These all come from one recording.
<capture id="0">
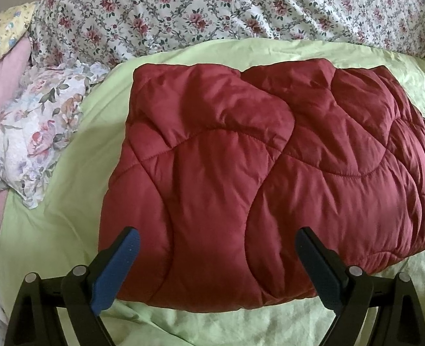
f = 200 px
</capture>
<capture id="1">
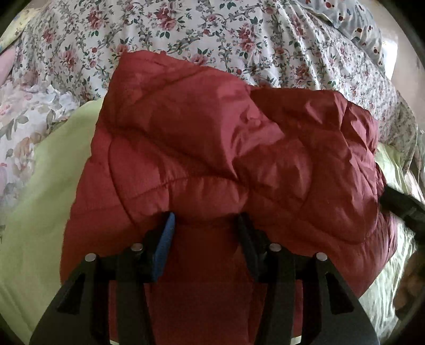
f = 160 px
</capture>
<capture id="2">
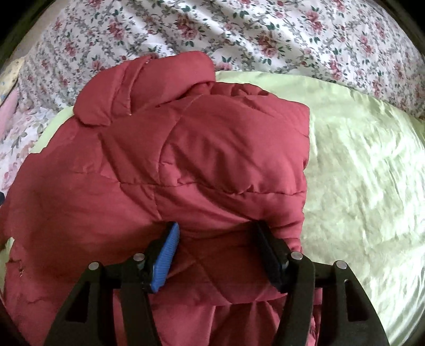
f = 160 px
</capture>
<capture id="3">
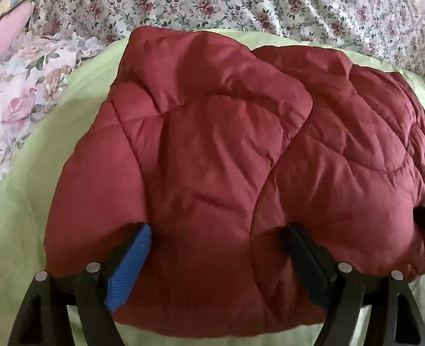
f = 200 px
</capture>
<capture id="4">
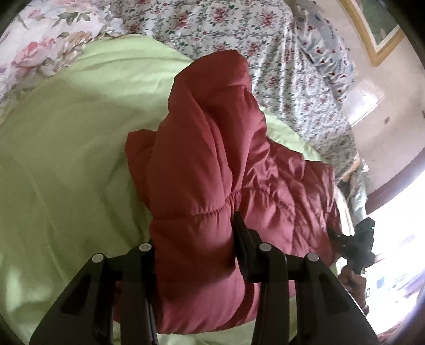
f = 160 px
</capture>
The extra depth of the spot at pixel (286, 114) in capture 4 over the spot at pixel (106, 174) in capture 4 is 0.419 m.
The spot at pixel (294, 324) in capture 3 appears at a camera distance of 0.084 m.
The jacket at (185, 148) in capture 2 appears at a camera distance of 0.103 m.
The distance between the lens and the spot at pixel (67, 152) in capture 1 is 0.199 m.
